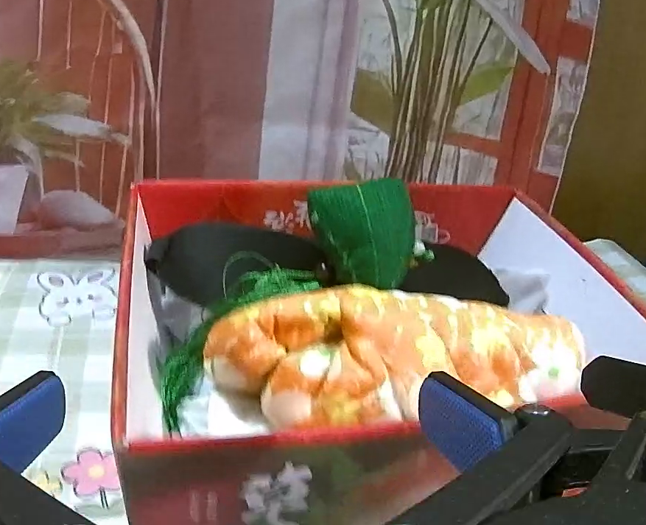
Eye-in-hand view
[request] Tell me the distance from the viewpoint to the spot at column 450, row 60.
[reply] around 56 centimeters
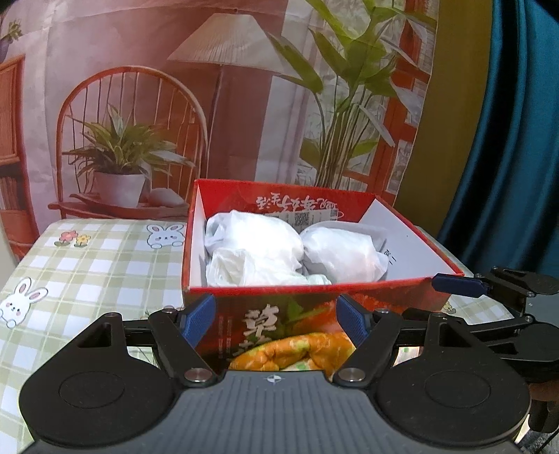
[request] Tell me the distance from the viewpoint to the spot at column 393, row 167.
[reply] around 61 centimeters
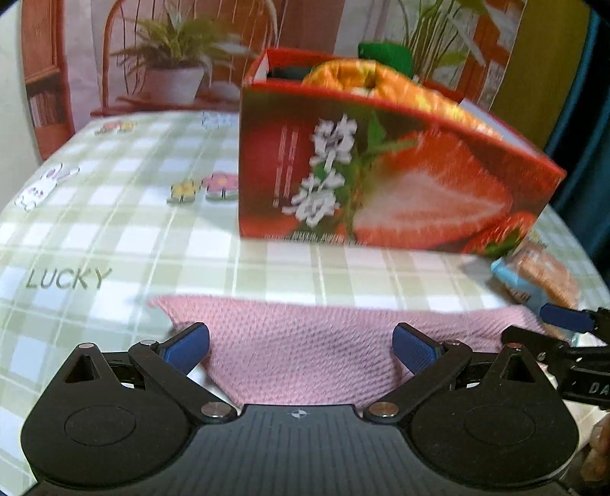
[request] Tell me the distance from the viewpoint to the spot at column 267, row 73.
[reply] around 27 centimeters
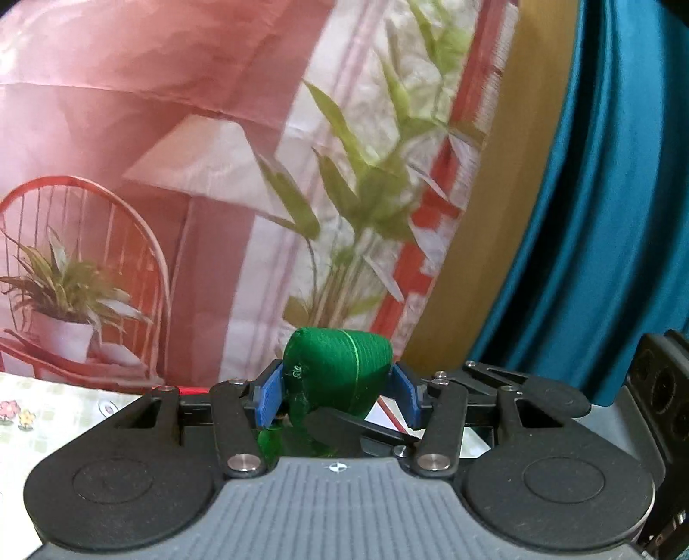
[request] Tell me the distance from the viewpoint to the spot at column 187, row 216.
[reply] around 45 centimeters
